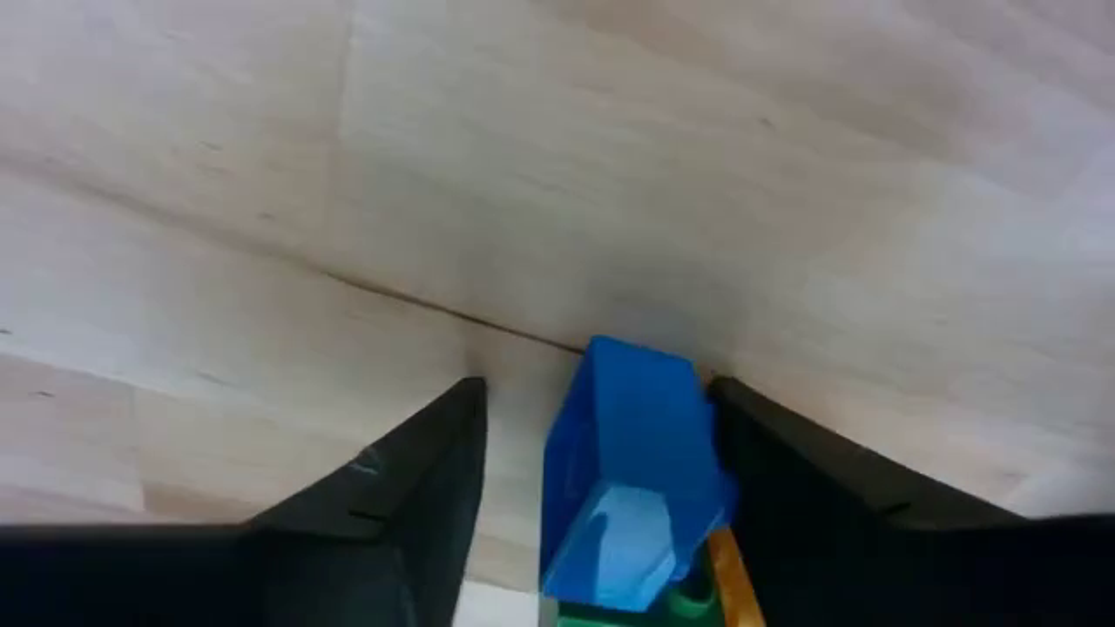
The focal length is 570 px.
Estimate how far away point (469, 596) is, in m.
0.150
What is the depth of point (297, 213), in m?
0.087
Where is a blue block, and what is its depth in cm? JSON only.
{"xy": [636, 486], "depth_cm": 7.4}
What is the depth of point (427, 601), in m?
0.070
